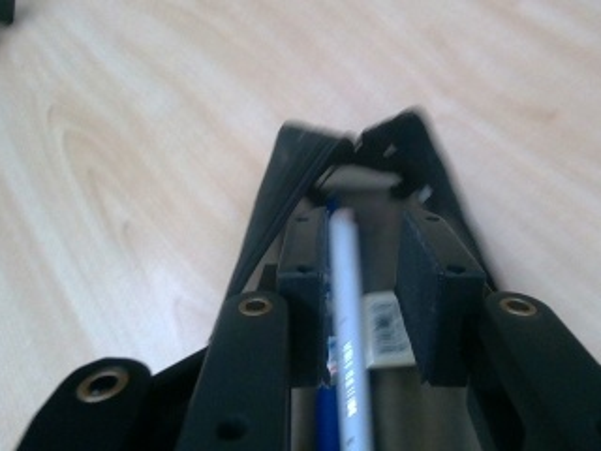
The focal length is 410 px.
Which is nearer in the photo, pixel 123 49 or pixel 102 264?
pixel 102 264

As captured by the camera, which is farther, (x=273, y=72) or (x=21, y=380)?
(x=273, y=72)

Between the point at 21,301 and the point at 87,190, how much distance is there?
0.071m

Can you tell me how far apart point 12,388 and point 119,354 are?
5.6 centimetres

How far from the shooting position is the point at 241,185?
0.237m

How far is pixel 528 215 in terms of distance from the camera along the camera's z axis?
201 mm

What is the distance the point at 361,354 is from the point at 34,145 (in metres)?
0.249

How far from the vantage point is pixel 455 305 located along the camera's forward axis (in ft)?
0.237

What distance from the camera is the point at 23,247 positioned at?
0.245 metres

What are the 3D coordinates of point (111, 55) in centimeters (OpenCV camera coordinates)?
(-13.6, -12.3, 30.1)

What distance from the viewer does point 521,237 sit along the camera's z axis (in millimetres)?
198

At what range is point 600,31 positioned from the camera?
0.240 m

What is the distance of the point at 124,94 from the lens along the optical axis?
0.925 ft

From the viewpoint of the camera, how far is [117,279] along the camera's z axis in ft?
0.742

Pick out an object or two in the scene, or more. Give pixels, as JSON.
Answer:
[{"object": "white pen", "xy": [350, 311]}, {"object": "blue pen", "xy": [327, 414]}]

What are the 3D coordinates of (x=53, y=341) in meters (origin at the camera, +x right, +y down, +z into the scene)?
(-0.128, 0.060, 0.218)

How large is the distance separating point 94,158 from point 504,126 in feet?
0.813

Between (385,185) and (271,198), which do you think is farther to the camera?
(385,185)
